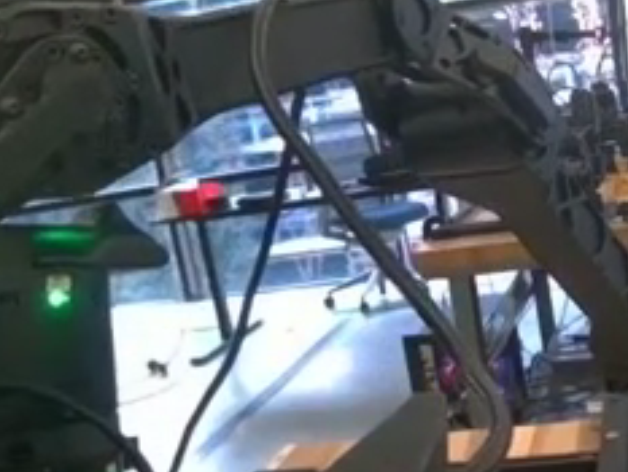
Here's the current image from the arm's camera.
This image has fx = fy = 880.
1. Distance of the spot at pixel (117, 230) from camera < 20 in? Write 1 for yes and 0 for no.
1
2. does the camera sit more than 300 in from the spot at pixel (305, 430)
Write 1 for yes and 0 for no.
0
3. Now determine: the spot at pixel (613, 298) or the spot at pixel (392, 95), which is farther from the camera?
The spot at pixel (613, 298) is the more distant one.
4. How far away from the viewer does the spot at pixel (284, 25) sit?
It's 14.2 in away.
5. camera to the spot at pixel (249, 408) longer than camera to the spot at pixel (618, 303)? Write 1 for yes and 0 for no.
1
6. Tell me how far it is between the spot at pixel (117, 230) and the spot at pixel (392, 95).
It's about 8.1 in.
